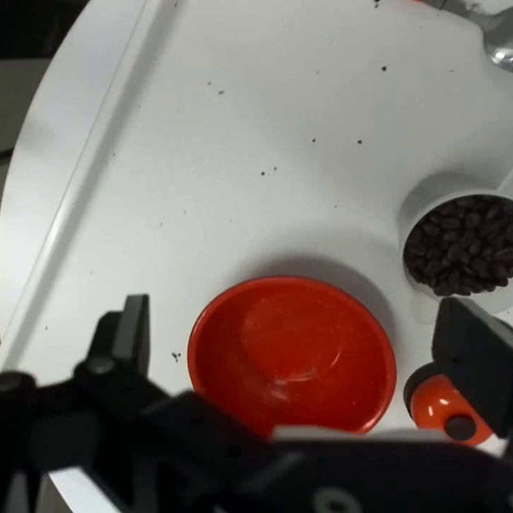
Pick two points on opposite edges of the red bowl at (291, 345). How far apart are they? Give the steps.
True size ~ 16.6 cm
Edges: (187, 359), (393, 351)
Apparent size = sqrt((393 - 187)**2 + (359 - 351)**2) = 206 px
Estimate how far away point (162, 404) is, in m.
0.10
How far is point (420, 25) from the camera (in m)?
0.36
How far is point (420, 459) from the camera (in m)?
0.09
